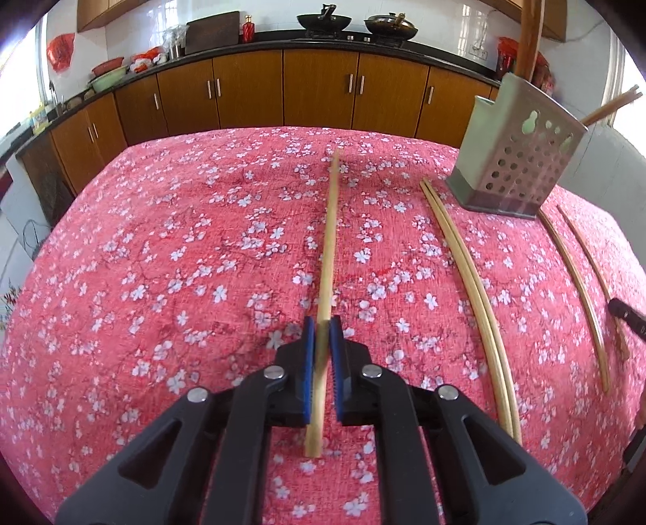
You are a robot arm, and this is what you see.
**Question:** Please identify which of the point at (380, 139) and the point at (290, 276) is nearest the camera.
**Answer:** point at (290, 276)

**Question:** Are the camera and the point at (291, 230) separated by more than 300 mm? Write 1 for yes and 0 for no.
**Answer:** 0

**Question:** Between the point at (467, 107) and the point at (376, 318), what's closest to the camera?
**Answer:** point at (376, 318)

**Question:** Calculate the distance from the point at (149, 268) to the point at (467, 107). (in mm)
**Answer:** 1630

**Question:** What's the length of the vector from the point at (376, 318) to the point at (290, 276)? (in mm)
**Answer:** 57

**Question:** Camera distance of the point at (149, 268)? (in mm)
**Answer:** 150

